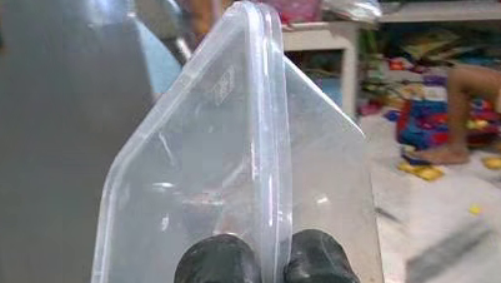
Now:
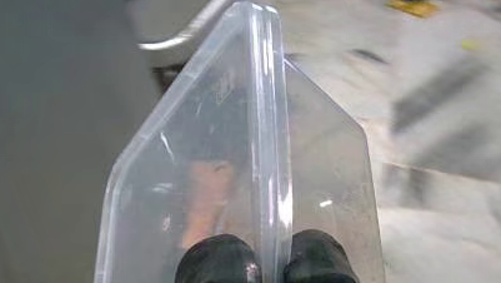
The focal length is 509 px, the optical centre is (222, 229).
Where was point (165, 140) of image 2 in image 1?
moved
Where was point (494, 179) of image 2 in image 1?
out of view
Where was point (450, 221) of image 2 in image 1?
out of view
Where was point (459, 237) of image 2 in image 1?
out of view
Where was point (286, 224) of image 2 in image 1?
moved
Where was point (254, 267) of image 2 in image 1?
moved
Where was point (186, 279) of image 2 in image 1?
on the gripper
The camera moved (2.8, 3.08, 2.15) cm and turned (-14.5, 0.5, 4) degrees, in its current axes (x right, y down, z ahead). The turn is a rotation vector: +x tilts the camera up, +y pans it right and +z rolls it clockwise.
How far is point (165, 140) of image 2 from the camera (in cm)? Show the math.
In image 1: it moved, so can't triangulate
Depth by eye ≈ 15.4 cm
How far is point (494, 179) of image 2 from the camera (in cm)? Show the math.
In image 1: out of view, so can't triangulate
Depth by eye ≈ 107.9 cm
